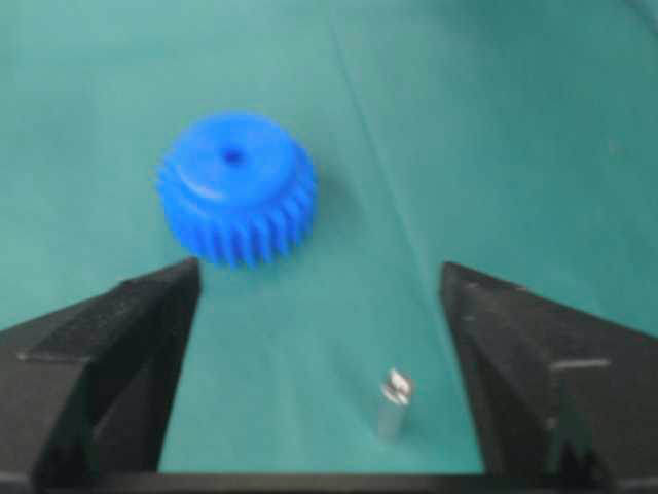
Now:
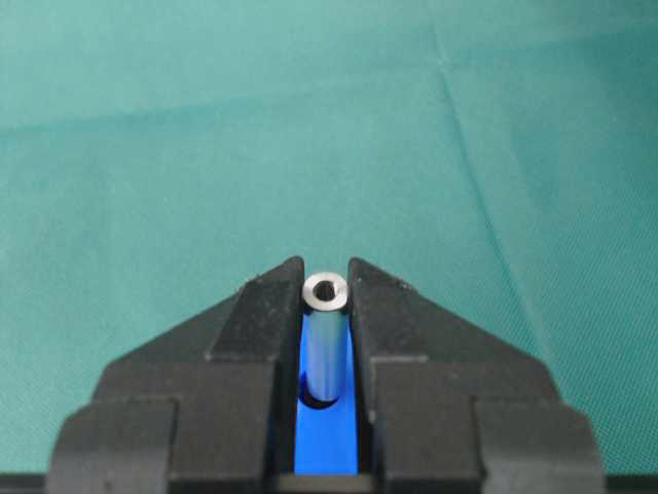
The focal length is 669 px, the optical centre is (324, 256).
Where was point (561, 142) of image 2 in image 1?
[406, 55]
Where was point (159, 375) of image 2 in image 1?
on the gripper
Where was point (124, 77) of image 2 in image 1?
[105, 20]
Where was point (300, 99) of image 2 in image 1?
[229, 32]
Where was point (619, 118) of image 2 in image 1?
[445, 42]
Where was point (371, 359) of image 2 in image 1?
on the gripper
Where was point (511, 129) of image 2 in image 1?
[373, 48]
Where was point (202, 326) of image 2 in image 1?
on the gripper
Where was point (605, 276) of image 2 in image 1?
[428, 127]
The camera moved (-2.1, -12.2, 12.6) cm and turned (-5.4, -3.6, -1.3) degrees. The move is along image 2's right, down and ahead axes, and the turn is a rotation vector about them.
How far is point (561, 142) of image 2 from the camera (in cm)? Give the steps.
Same point in image 1: (406, 55)
Lens distortion: small
With the camera's turn undone = (406, 55) rotated by (5.4, 3.6, 1.3) degrees = (458, -16)
Disparity in y = -16 − 142 = -158 px
Pixels from centre = -16 − 256 = -272 px
Depth = (focal length × move down − pixels from centre × move ahead) ÷ disparity = (669 × (-12.2) − (-272) × 12.6) ÷ (-158) = (-8161.8 − (-3427.2)) ÷ (-158) = -4734.6 ÷ (-158) = 30.0 cm
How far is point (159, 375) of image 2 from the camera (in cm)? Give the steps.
Same point in image 1: it moves with the camera, so can't triangulate
Estimated depth ≈ 9.1 cm
